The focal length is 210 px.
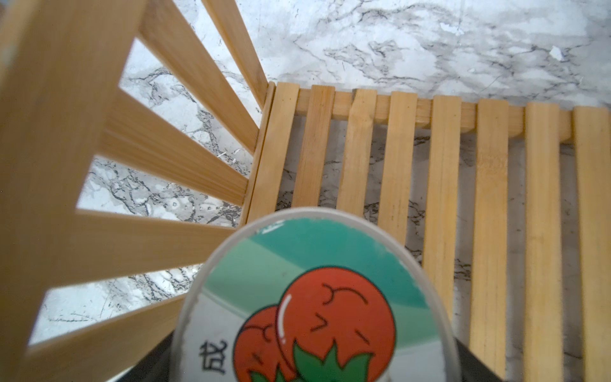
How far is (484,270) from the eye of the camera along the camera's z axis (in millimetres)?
138

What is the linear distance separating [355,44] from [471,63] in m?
0.100

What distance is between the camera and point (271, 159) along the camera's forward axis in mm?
170

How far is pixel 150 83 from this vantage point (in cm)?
21.8

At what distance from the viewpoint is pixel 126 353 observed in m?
0.080

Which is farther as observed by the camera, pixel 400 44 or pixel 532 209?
pixel 400 44

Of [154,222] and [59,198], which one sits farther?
[154,222]

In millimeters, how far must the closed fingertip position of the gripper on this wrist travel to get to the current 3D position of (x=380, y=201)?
92

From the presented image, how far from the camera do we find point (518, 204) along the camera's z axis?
0.155 metres

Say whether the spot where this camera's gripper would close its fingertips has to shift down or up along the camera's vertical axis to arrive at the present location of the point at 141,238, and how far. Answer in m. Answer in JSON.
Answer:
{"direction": "up", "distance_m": 0.035}

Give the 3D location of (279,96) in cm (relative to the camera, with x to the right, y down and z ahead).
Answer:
(-2.4, -7.6, 17.8)

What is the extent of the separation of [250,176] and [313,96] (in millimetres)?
80

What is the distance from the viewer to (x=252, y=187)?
16.7 centimetres

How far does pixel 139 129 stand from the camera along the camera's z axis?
0.248 feet

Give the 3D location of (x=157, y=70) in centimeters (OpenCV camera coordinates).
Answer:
(-15.5, -11.9, 21.9)

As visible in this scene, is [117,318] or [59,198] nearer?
[59,198]

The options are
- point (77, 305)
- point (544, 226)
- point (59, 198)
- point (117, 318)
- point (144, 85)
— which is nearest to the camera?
point (59, 198)

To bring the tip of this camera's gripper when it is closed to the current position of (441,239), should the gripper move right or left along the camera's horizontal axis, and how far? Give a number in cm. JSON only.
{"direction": "right", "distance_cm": 9.0}

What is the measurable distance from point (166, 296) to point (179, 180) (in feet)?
0.425

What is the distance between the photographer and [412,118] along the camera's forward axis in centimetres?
16.2

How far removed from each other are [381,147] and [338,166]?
39 millimetres

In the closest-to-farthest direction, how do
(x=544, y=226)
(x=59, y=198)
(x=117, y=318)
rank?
(x=59, y=198)
(x=117, y=318)
(x=544, y=226)

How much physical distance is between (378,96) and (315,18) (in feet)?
0.357

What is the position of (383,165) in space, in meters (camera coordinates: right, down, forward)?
(0.056, -0.020, 0.160)

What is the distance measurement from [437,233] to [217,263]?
0.460 feet

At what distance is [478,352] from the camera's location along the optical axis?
5.14 inches

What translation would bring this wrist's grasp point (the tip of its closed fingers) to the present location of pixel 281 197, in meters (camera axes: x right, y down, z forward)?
(-0.023, -0.048, 0.081)
